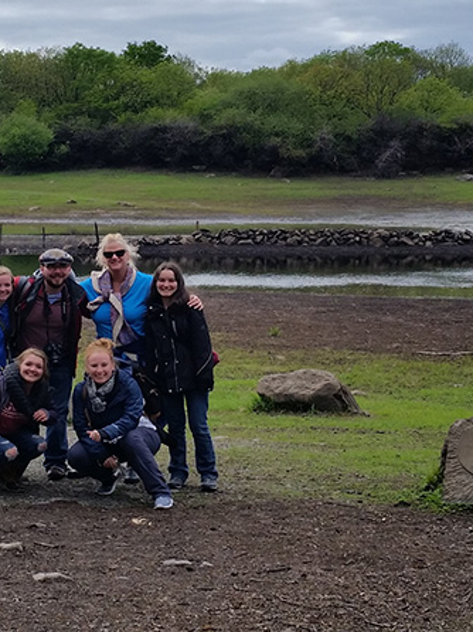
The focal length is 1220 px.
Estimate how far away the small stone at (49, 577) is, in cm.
785.5
